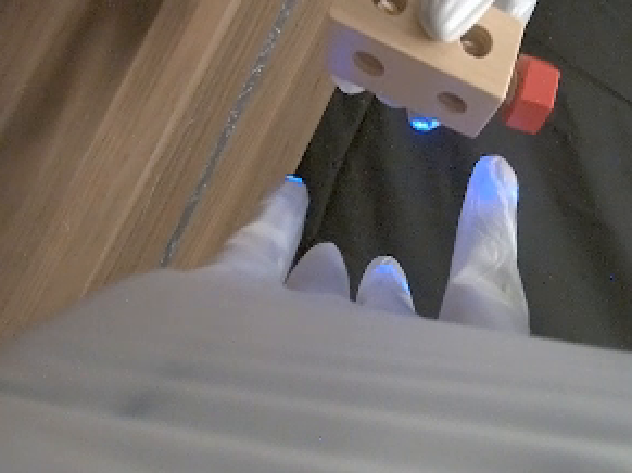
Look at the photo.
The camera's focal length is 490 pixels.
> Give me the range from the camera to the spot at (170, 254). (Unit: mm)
441
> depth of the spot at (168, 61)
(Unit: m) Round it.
0.32
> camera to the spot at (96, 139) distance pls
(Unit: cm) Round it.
29
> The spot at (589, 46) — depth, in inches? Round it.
25
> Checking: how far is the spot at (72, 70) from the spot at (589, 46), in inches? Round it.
26
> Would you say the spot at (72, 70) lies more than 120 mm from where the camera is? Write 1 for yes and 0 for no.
1
